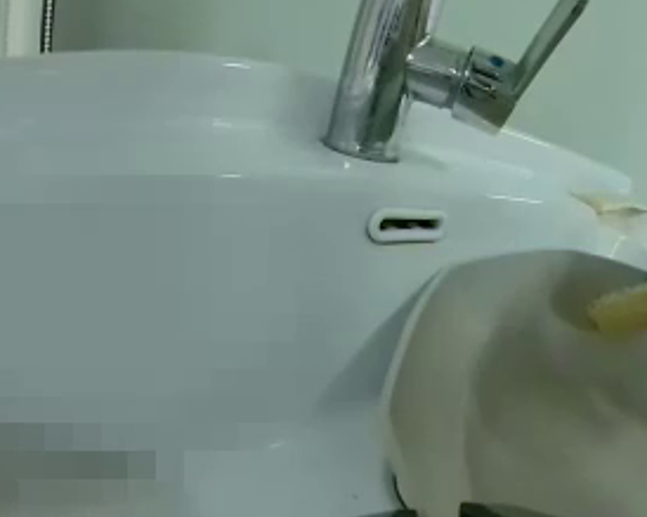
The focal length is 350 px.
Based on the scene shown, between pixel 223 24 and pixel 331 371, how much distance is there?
0.33 metres

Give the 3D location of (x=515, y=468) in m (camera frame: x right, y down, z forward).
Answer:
(0.110, 0.126, 0.167)

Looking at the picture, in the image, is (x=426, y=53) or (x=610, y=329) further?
(x=610, y=329)

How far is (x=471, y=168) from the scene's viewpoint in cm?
26.4

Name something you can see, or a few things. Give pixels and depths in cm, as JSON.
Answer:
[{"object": "scrubber", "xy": [641, 298], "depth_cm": 18.8}]

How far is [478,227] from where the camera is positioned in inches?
8.43

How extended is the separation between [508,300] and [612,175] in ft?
1.28

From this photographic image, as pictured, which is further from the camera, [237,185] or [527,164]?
[527,164]

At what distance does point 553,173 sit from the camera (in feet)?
1.17

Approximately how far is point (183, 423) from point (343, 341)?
0.09 m

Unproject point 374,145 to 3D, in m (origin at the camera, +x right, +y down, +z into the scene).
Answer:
(0.027, -0.067, 0.210)

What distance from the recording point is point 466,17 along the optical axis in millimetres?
397

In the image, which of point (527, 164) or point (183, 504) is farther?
point (527, 164)

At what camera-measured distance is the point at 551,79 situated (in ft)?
1.57

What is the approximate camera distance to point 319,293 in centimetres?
18.1

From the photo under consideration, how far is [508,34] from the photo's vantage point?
42.2 centimetres

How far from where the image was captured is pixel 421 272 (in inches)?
8.01

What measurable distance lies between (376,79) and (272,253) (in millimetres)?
111
